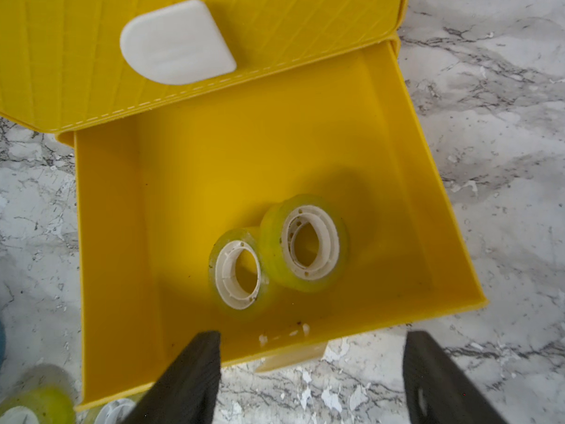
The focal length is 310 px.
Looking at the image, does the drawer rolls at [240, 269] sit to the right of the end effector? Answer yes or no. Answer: no
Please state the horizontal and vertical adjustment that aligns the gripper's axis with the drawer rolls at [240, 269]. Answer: 1.6 inches to the left and 2.0 inches down
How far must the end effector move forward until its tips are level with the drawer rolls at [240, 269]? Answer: 3.6 inches
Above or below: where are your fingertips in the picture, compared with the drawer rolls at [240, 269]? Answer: below
